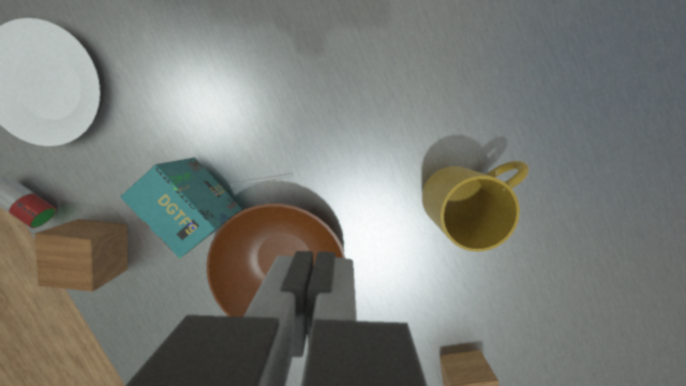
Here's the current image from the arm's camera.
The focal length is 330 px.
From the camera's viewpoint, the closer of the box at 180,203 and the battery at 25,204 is the box.
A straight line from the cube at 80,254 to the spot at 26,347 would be 136.3 centimetres long.
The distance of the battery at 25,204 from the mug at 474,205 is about 54.8 centimetres.
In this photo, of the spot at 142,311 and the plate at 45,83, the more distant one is the spot at 142,311.
